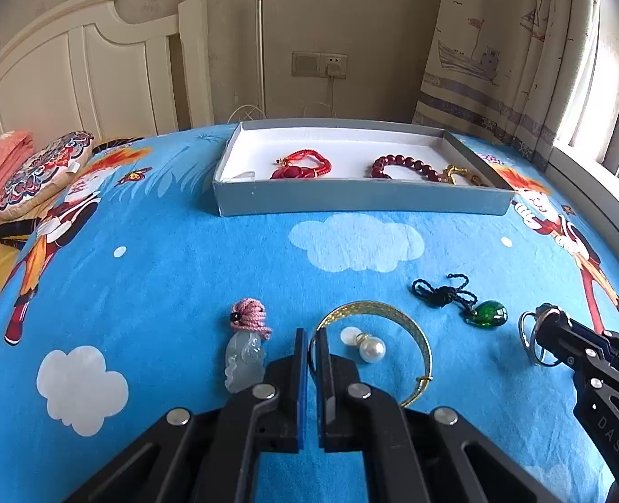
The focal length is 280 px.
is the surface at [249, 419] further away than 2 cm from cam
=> yes
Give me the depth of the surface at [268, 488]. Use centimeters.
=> Close to 8.8 cm.
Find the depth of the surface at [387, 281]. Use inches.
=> 7.0 in.
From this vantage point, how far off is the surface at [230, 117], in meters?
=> Close to 0.833 m.
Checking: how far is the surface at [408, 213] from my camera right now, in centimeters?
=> Maybe 23.4 cm.
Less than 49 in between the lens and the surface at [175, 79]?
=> yes
